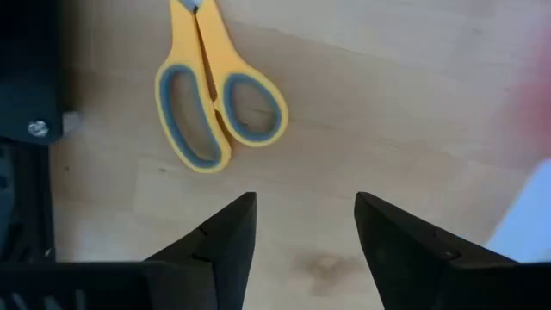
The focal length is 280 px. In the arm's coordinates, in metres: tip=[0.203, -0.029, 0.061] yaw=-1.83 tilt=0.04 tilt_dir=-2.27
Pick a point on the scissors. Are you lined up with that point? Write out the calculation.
Scissors: pixel (201, 42)
Where the gripper would land: (289, 144)
Gap right in the image: about -0.051 m
Gap up in the image: about 0.062 m
Image right, in the arm's axes = (cos(yaw), sin(yaw)) = (cos(-1.83), sin(-1.83)) = (-0.256, -0.967)
Image up, in the arm's axes = (-sin(yaw), cos(yaw)) = (0.967, -0.256)
Move = gap right * image right + gap up * image up = -0.051 * (-0.256, -0.967) + 0.062 * (0.967, -0.256) = (0.073, 0.033) m
Target = tip + move = (0.203, -0.029) + (0.073, 0.033) = (0.276, 0.004) m
Distance to move = sqrt(0.073^2 + 0.033^2) = 0.080 m
Lined up (within 0.02 m)? 0.080 >= 0.02, so no
